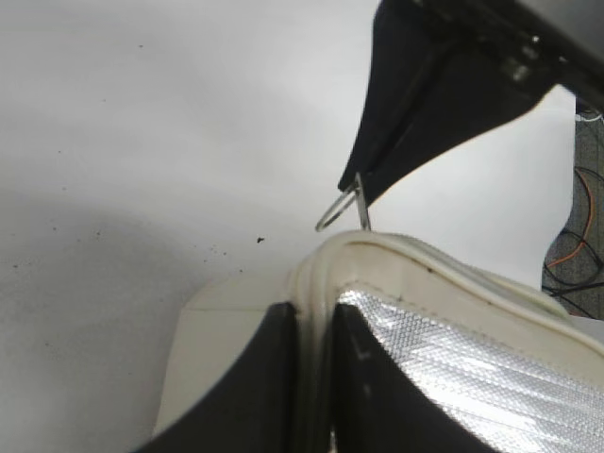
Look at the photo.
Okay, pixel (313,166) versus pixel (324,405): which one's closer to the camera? Closer: pixel (324,405)
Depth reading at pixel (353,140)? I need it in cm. 29.7 cm, roughly.
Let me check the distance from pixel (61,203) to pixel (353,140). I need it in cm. Straight line: 17.1 cm.
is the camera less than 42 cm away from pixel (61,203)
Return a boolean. true
